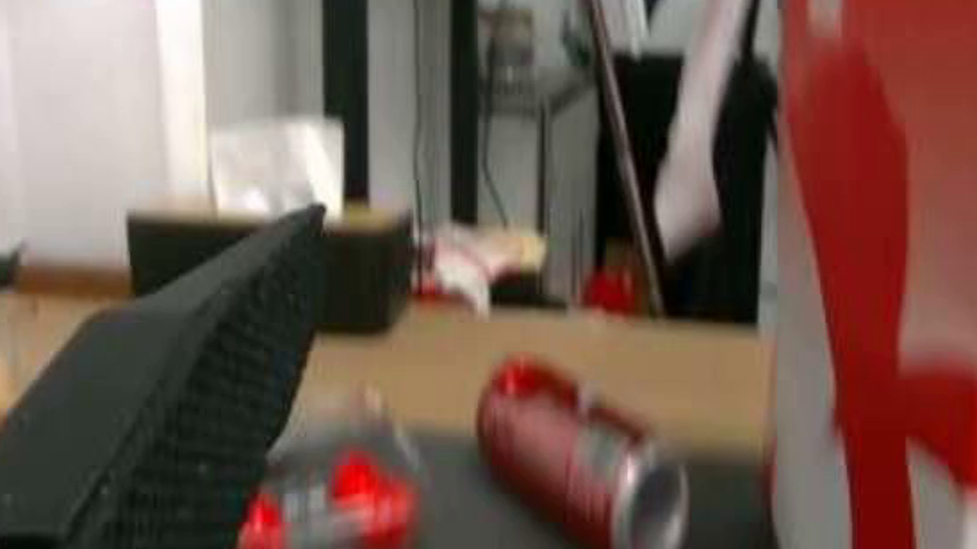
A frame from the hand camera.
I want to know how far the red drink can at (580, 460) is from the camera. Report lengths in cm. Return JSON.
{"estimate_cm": 46.7}
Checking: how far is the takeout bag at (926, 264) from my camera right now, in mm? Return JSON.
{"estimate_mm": 238}
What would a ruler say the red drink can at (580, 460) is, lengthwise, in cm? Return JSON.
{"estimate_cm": 14.6}
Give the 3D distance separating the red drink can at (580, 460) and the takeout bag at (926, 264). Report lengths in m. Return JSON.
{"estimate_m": 0.268}
